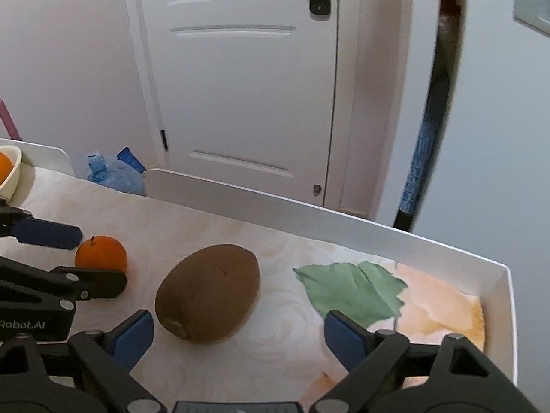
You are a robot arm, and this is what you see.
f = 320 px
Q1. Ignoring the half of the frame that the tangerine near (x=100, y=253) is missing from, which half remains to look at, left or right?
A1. Left.

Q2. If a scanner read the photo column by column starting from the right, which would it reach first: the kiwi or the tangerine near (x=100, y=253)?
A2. The kiwi.

